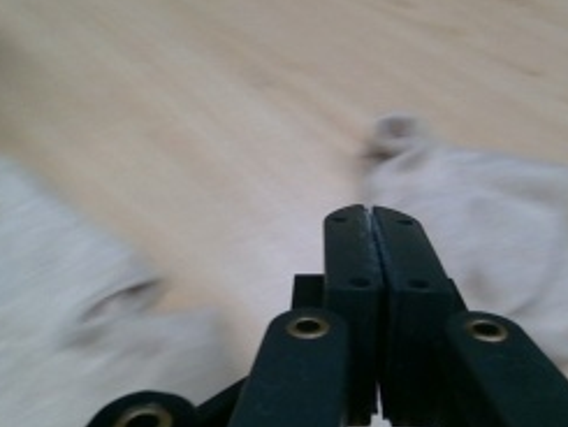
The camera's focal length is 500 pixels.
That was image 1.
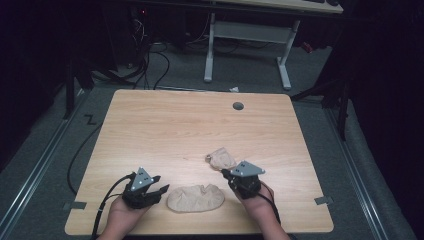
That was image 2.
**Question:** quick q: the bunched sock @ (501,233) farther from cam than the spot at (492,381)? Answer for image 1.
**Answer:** Yes

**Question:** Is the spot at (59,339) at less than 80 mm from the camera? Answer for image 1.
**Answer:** No

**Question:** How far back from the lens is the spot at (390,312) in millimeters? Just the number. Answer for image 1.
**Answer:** 76

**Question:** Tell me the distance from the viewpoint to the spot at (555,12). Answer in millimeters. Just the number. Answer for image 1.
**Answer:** 294

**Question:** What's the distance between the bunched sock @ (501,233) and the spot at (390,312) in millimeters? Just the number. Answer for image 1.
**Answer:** 134

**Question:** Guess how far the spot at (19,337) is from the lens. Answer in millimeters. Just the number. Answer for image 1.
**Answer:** 162

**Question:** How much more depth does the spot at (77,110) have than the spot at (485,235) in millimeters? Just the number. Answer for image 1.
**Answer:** 42

